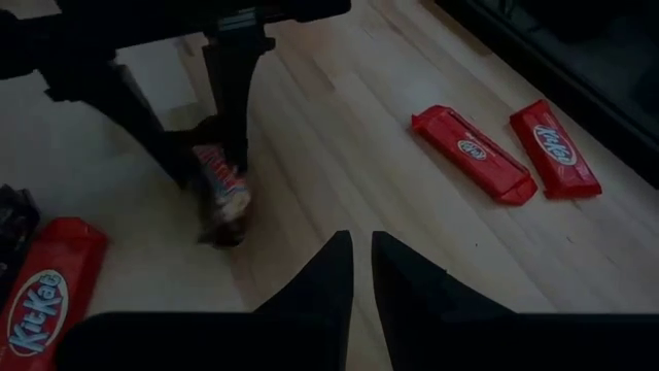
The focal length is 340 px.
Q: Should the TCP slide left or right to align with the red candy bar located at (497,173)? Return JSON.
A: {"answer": "right"}
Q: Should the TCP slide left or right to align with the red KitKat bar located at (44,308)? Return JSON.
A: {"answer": "left"}
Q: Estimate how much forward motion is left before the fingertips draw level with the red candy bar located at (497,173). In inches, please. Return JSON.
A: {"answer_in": 4.2}
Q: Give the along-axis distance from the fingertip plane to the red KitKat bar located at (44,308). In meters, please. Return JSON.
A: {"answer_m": 0.024}
